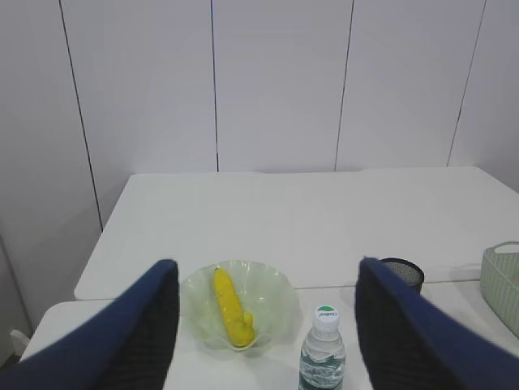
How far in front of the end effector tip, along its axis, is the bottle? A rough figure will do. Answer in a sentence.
It's 30 centimeters.
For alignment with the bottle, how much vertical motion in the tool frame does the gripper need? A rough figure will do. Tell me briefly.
Target offset 31 centimeters down.
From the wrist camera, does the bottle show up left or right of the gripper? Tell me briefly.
Should be right.
